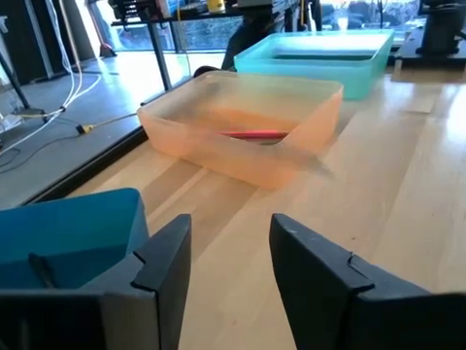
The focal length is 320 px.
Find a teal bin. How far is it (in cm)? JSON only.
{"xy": [333, 52], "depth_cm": 65.5}
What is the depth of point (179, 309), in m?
0.081
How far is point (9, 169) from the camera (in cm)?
263.7
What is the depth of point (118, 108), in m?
3.309
